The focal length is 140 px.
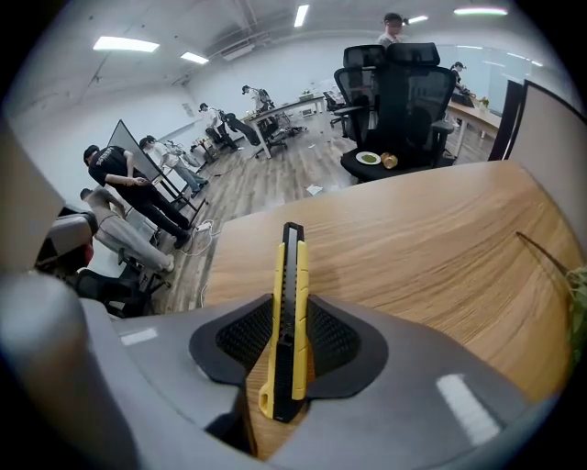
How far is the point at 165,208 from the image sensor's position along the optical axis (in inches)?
58.89

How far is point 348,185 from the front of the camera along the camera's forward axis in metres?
1.317

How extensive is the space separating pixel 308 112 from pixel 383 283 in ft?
18.258

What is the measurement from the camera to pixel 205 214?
77.06 inches

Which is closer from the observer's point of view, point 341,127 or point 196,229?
point 196,229

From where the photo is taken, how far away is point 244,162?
9.140ft

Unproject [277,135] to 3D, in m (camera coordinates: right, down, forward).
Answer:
(-0.381, -2.272, 2.865)

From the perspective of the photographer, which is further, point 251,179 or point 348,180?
point 251,179

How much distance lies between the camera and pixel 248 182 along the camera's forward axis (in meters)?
2.082

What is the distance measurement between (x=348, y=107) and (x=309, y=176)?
3.180 ft

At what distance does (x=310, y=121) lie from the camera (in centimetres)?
335.1

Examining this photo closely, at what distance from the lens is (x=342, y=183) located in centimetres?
137.2

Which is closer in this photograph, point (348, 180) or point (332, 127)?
point (348, 180)

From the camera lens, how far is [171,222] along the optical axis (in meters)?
1.489

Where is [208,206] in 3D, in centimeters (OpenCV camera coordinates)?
(-142.5, -43.7, 209.6)

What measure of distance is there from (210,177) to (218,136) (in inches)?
115.79

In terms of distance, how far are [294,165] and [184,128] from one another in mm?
4402

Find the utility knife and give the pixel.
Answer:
(291, 304)
